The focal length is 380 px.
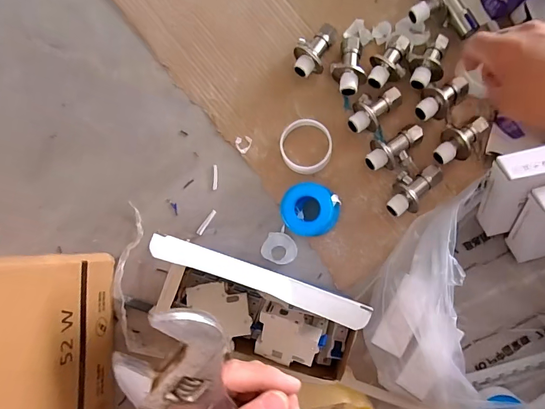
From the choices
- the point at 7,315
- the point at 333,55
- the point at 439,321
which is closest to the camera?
the point at 7,315

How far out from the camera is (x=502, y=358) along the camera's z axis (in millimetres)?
446

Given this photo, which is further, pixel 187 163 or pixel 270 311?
pixel 187 163

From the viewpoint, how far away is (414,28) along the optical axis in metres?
0.503

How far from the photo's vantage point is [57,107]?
539 mm

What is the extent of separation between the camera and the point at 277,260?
1.608 feet

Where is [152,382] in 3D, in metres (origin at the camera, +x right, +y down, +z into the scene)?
(-0.068, 0.102, 0.227)

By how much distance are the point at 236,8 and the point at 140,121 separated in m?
0.202

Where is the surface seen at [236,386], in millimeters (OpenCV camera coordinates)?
(-23, 122, 258)

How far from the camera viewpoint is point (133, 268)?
510 mm

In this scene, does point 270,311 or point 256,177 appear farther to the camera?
point 256,177

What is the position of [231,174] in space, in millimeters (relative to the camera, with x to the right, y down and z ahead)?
(-52, -39, 515)

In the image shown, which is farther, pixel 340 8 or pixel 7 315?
pixel 340 8

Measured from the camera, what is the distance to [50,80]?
0.545 meters

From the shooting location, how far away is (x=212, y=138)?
20.48 inches

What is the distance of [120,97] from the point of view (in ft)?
1.782

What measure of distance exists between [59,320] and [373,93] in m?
0.441

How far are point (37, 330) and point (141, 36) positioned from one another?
1.269 ft

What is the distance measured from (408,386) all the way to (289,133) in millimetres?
333

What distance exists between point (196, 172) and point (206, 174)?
0.039ft

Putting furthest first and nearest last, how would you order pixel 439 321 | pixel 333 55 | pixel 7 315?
pixel 333 55, pixel 439 321, pixel 7 315

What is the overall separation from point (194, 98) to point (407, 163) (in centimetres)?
29.2

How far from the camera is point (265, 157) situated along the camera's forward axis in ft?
1.676
